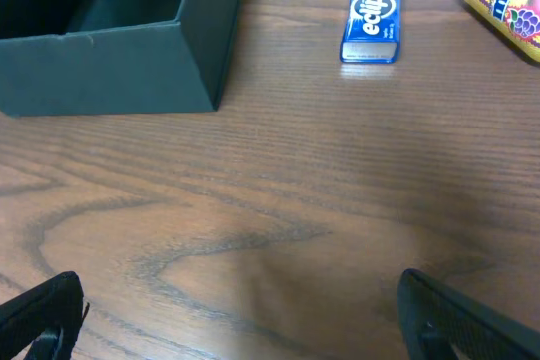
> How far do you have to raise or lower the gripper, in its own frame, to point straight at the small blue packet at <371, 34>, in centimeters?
6.9 centimeters up
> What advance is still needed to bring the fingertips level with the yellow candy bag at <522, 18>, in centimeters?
15.4 centimeters
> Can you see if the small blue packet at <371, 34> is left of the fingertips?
No
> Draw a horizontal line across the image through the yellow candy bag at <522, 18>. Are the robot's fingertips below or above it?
Below
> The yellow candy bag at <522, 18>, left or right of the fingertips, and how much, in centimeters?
17.9 centimeters right
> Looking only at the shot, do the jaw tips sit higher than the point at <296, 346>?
Yes
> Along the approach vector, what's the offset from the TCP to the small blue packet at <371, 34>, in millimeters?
174 millimeters
